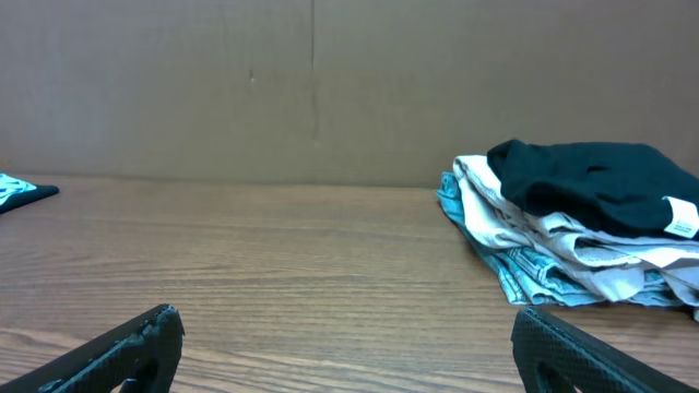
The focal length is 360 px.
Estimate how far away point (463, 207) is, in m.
0.50
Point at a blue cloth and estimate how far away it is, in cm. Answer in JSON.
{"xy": [535, 282], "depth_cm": 35.0}
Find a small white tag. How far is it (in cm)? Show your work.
Location: (683, 227)
Edge pixels: (680, 200), (680, 236)
Apparent size = 236 - 200 = 36 px
Real size: about 3.2 cm
Depth = focal length * real size / apparent size = 360 * 3.2 / 36 = 32.0 cm
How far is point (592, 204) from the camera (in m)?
0.31
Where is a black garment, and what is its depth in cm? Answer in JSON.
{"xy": [603, 181], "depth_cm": 35.0}
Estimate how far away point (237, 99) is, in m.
0.59
